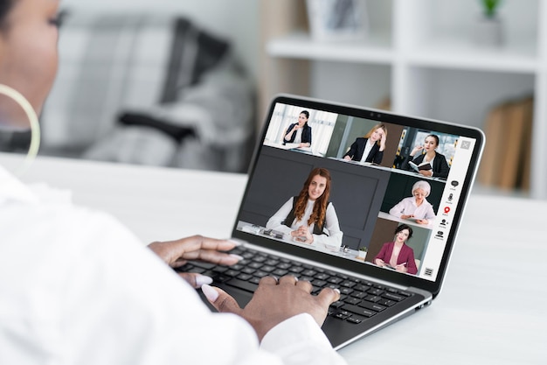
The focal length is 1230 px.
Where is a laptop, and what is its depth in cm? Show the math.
Location: (355, 207)
Endpoints: (182, 268), (478, 163)
Apparent span = sqrt((478 - 182)**2 + (268 - 163)**2) = 314 px
True span ~ 33.3 cm
Depth = focal length * true span / apparent span = 1230 * 33.3 / 314 = 130.4 cm
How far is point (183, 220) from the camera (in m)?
1.477
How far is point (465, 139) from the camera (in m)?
1.285
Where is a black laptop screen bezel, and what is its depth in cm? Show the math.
Location: (383, 119)
Endpoints: (248, 180), (467, 196)
Apparent span = sqrt((467 - 248)**2 + (196 - 180)**2) = 220 px
True span ~ 23.1 cm
Depth = focal length * true span / apparent span = 1230 * 23.1 / 220 = 129.2 cm
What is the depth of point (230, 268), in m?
1.330
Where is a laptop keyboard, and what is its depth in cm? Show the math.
Location: (321, 278)
Endpoints: (179, 268), (410, 296)
Apparent span = sqrt((410 - 179)**2 + (296 - 268)**2) = 233 px
True span ~ 24.2 cm
Depth = focal length * true span / apparent span = 1230 * 24.2 / 233 = 127.8 cm
